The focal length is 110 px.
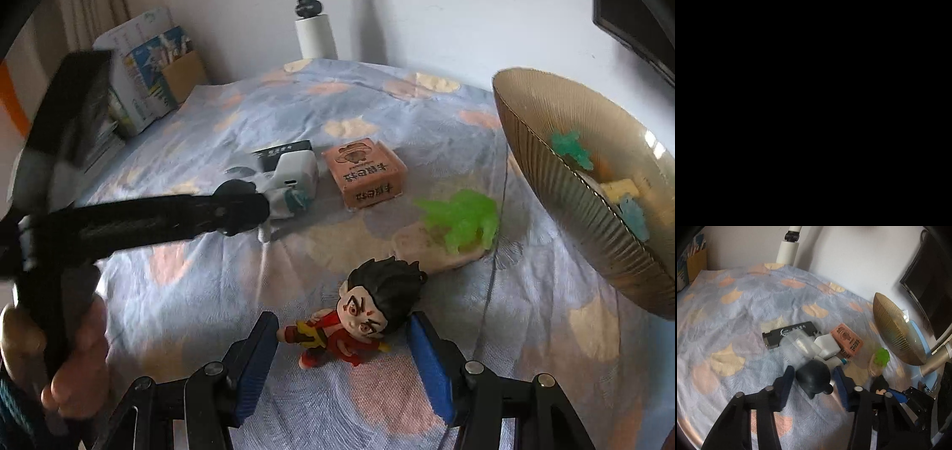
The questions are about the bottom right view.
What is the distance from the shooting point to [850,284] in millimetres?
329

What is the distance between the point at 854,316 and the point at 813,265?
210 millimetres

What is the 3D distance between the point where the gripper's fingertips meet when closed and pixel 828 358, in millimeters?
24

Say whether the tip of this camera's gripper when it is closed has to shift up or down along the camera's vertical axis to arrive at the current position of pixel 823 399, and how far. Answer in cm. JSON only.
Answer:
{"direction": "down", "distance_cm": 3.8}

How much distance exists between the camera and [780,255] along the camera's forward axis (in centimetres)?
18.2

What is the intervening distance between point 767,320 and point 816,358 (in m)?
0.10

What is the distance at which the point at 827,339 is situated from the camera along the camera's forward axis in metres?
0.14

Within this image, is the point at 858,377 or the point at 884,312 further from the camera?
the point at 884,312

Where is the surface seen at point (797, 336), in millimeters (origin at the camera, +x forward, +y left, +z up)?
(124, 19, 5)

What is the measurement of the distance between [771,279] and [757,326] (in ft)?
0.42

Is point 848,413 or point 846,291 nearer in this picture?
point 848,413

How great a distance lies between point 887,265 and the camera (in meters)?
0.23

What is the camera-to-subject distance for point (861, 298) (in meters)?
0.33

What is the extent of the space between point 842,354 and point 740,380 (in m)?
0.15

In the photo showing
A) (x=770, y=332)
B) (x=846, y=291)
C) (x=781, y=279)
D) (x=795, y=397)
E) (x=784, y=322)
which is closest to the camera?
(x=795, y=397)

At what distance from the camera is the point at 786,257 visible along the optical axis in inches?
7.39

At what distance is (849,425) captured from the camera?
0.10 m

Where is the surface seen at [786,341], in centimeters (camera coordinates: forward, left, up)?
(12.2, 3.2, 0.0)

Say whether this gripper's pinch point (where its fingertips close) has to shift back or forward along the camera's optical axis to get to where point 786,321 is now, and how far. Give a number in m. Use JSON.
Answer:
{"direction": "forward", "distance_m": 0.038}

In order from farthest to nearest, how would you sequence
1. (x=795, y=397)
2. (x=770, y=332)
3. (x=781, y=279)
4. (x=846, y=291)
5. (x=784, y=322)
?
(x=846, y=291) → (x=781, y=279) → (x=784, y=322) → (x=770, y=332) → (x=795, y=397)

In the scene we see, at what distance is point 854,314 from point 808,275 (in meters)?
0.16

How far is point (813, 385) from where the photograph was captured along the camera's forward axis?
0.10m

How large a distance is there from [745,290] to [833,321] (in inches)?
7.69

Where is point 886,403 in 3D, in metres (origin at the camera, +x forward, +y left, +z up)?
(0.054, -0.055, -0.046)

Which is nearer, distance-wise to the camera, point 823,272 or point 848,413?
point 848,413

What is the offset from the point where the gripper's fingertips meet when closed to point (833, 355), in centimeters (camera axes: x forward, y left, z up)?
(0.7, -2.8, 1.6)

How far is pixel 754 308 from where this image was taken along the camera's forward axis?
0.507 feet
